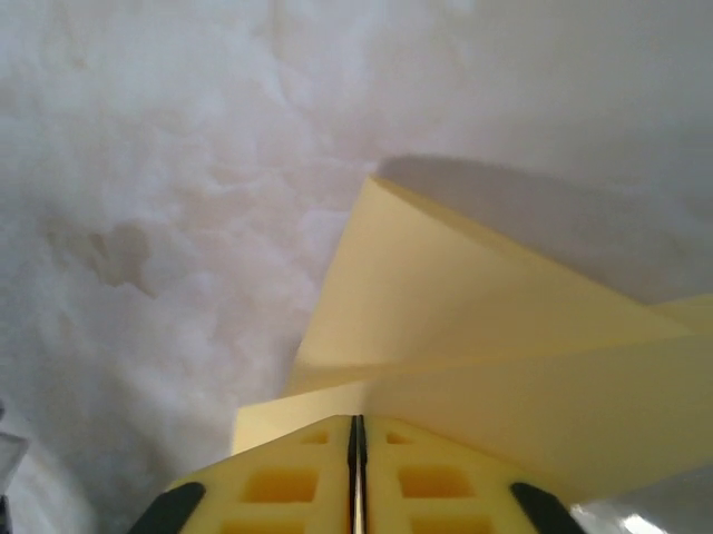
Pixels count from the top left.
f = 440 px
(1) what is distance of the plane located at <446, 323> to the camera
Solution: 7.8cm.
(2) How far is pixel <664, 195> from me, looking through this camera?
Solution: 7.9cm.
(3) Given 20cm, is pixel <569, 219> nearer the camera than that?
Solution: Yes.
